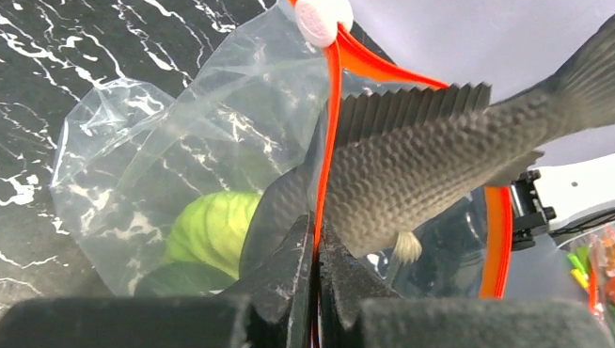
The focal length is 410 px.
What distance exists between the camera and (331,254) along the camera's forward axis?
105mm

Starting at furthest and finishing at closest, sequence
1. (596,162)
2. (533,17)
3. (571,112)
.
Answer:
(533,17) > (596,162) > (571,112)

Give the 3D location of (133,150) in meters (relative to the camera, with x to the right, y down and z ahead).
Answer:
(-0.152, -0.021, 0.360)

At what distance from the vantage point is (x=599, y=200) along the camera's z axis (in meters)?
0.410

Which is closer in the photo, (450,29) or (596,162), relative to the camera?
(596,162)

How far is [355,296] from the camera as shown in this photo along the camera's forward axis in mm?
78

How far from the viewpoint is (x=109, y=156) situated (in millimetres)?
347

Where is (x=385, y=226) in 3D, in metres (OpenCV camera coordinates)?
(0.030, 0.020, 0.158)

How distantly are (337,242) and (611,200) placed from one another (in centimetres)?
42.4

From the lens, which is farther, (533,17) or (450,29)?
(450,29)

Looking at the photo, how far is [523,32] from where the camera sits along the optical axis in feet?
1.988

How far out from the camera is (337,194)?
0.512ft

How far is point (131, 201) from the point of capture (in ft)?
1.105

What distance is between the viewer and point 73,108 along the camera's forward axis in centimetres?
34.6

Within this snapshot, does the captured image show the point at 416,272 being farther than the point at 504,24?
No

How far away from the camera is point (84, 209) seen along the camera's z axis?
0.319 m

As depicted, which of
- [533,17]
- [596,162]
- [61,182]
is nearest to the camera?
[61,182]

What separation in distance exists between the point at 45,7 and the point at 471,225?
574 mm

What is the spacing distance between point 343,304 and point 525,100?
4.58 inches

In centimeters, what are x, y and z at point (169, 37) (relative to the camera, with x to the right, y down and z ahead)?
(-14.6, -14.5, 43.6)

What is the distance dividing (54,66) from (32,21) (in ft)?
0.154

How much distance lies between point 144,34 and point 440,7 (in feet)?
1.486

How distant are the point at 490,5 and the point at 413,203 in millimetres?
571
